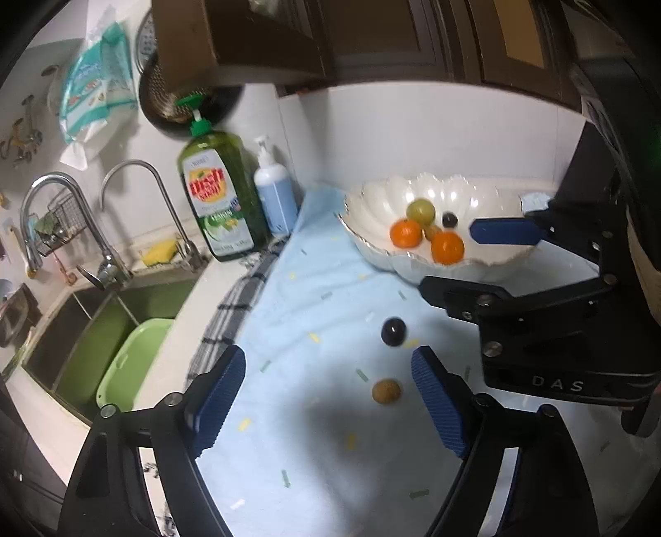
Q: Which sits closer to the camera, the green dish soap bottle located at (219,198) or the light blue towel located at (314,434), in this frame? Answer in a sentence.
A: Looking at the green dish soap bottle located at (219,198) and the light blue towel located at (314,434), what sits nearer the lens is the light blue towel.
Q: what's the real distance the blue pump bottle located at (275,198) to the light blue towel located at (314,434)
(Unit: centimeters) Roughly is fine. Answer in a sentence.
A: A string stretched from the blue pump bottle located at (275,198) to the light blue towel located at (314,434) would measure 35 centimeters.
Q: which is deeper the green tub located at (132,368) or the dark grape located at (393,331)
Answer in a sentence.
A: Of the green tub located at (132,368) and the dark grape located at (393,331), the one sitting further away is the green tub.
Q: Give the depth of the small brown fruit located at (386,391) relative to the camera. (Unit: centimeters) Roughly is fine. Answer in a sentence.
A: The z-distance from the camera to the small brown fruit located at (386,391) is 18 centimeters.
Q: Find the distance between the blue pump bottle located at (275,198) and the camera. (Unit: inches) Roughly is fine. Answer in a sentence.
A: The z-distance from the camera to the blue pump bottle located at (275,198) is 16 inches.
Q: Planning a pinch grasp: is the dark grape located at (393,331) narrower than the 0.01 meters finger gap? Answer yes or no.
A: No.
